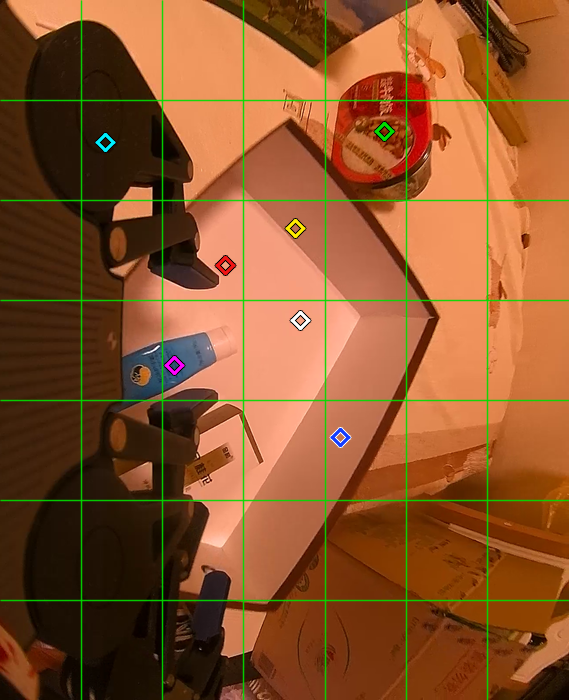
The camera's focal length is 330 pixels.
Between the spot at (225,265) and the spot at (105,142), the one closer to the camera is the spot at (105,142).
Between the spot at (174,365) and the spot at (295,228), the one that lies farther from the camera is the spot at (295,228).
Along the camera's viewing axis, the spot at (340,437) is 317 mm out.
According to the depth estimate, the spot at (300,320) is 368 mm from the camera.
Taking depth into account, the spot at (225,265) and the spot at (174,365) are 112 mm apart.
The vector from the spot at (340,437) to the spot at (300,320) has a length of 136 mm.
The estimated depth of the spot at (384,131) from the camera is 333 mm.
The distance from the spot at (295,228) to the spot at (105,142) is 295 mm.
